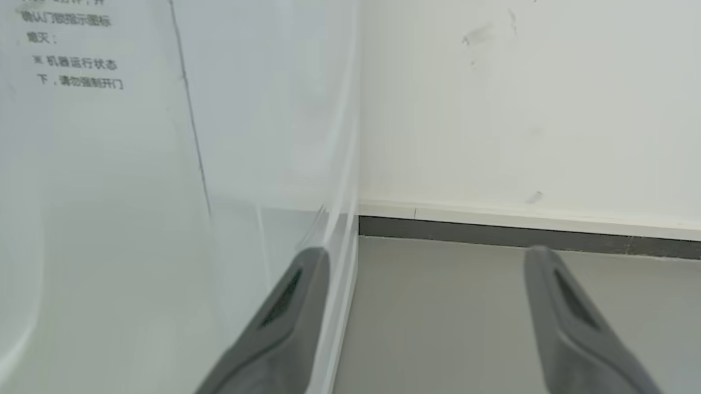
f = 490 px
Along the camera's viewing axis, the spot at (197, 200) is 209 millimeters out.
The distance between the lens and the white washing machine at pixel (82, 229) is 222 millimeters.
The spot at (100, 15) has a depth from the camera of 175 millimeters.
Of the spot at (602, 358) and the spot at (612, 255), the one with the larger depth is the spot at (612, 255).
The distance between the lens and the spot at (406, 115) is 831 millimeters.
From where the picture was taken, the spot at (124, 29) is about 176 millimeters away.
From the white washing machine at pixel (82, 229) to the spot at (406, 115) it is 660 millimeters.
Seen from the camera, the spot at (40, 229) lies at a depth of 228 millimeters.
